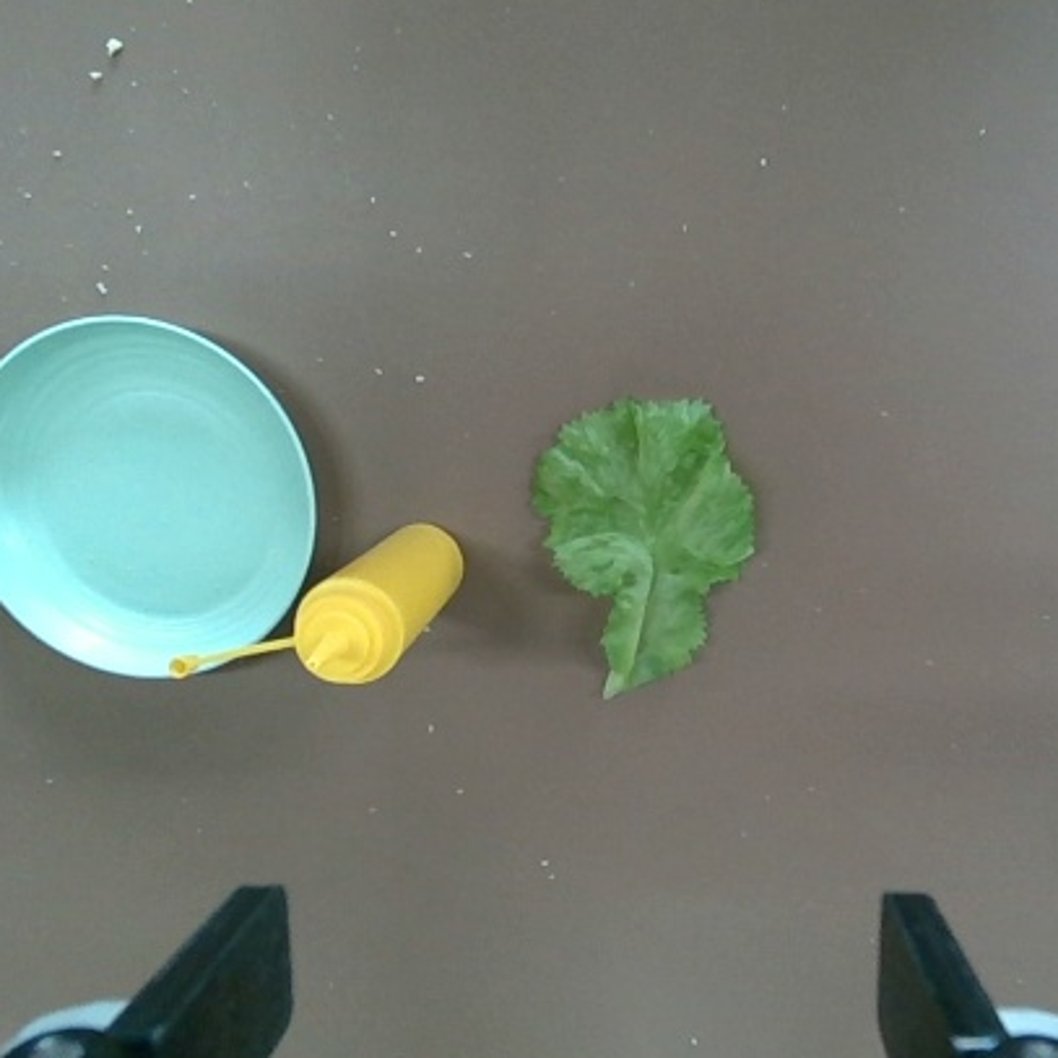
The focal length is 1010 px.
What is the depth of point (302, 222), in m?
0.531
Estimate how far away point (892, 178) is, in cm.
52.0
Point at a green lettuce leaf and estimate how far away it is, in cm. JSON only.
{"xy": [645, 526], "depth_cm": 54.8}
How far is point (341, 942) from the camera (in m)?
0.618
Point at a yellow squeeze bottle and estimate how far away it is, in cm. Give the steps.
Position in the image: (375, 604)
Edge pixels: (306, 592), (360, 684)
Size in pixels = √((360 − 306)² + (684 − 592)²) = 107 px
Physical size ≈ 4.5 cm
Depth = focal length × physical size / size in pixels = 1010 × 4.5 / 107 = 42.5 cm
